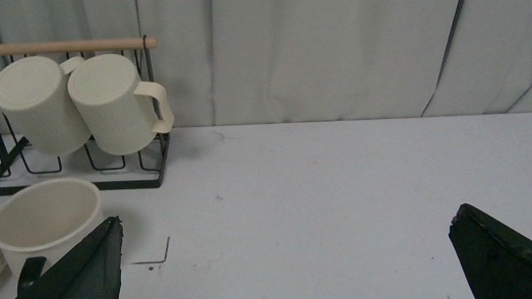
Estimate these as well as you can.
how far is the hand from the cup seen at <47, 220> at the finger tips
Around 37.3 centimetres.
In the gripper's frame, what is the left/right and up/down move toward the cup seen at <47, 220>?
20.1 centimetres to the left; 21.5 centimetres down.
